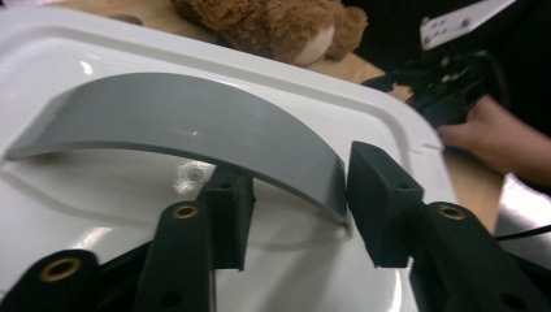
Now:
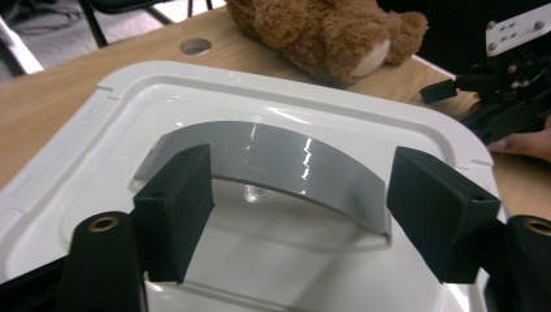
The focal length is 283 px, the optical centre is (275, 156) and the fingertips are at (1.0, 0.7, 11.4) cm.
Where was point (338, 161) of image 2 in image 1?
[296, 132]
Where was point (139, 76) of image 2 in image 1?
[24, 22]
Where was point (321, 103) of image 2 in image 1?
[266, 79]
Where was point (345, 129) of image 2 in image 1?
[295, 107]
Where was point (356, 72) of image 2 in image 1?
[301, 57]
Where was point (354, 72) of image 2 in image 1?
[299, 57]
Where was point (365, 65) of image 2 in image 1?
[310, 51]
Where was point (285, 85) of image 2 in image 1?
[226, 54]
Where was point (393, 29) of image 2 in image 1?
[337, 15]
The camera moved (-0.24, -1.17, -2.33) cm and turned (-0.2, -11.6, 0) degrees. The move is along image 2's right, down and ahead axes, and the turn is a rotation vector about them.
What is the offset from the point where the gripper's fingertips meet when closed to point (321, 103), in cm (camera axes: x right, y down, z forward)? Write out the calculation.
Same point in image 1: (266, 79)
Lens distortion: small
Without the rotation = (266, 79) rotated by (0.2, 11.6, 0) degrees = (324, 77)
Disparity in y = 77 - 103 = -26 px
Pixels from centre = 77 - 156 = -79 px
Depth = (focal length * move down - pixels from centre * move ahead) / disparity = (283 * (-1.17) - (-79) * (-2.33)) / (-26) = (-331.11 - 184.07) / (-26) = -515.18 / (-26) = 19.8 cm
Right of the camera = (x - centre x) * depth / focal length = (321 - 275) * 19.8 / 283 = 3.2 cm
Down from the camera = (y - centre y) * depth / focal length = (103 - 156) * 19.8 / 283 = -3.7 cm
Offset = (right, down, depth) - fingertips = (3.2, -3.7, 19.8) - (1.0, 0.7, 11.4) = (2.2, -4.4, 8.4) cm
Would the fingertips close on that exact spot? no
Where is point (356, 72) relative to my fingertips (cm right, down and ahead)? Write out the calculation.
Same point in image 1: (301, 57)
Lens distortion: small
Without the rotation = (301, 57) rotated by (0.2, 11.6, 0) degrees = (361, 52)
Disparity in y = 52 - 72 = -20 px
Pixels from centre = 52 - 156 = -104 px
Depth = (focal length * move down - pixels from centre * move ahead) / disparity = (283 * (-1.17) - (-104) * (-2.33)) / (-20) = (-331.11 - 242.32) / (-20) = -573.43 / (-20) = 28.7 cm
Right of the camera = (x - centre x) * depth / focal length = (356 - 275) * 28.7 / 283 = 8.2 cm
Down from the camera = (y - centre y) * depth / focal length = (72 - 156) * 28.7 / 283 = -8.5 cm
Offset = (right, down, depth) - fingertips = (8.2, -8.5, 28.7) - (1.0, 0.7, 11.4) = (7.2, -9.2, 17.3) cm
Would the fingertips close on that exact spot? no
